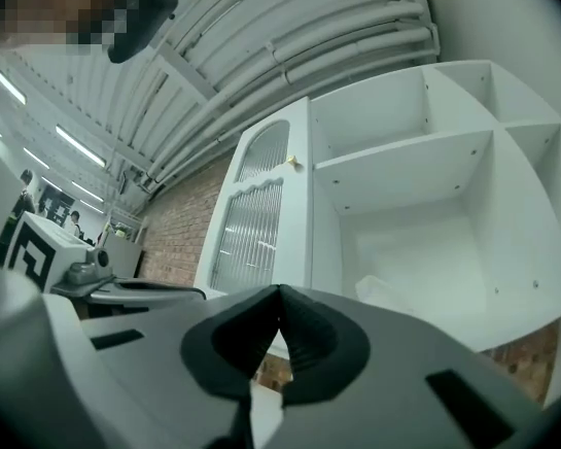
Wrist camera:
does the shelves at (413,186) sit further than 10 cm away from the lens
yes

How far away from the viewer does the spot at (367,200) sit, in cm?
The spot at (367,200) sits about 37.5 cm away.

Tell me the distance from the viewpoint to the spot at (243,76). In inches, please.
About 29.8 in.

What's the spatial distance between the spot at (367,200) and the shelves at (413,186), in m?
About 0.118 m, straight-line.

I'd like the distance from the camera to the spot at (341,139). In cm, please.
It's roughly 53.7 cm from the lens.

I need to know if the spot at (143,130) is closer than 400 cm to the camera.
yes

